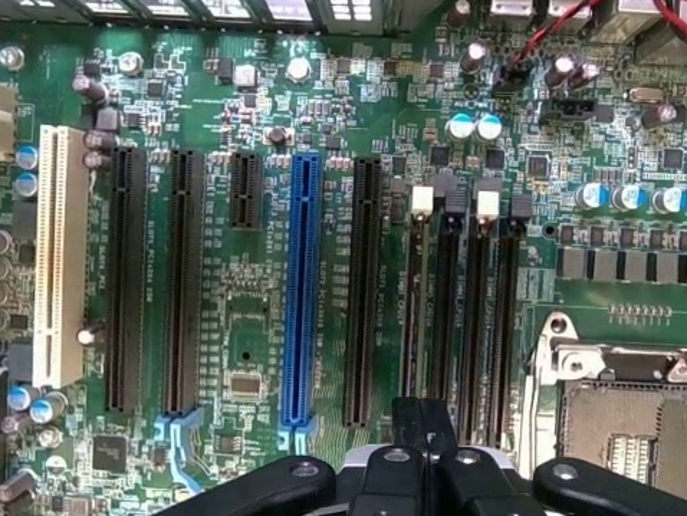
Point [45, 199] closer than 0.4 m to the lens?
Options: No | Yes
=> Yes
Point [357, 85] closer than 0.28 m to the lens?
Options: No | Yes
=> Yes
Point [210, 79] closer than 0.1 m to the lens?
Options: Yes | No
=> No
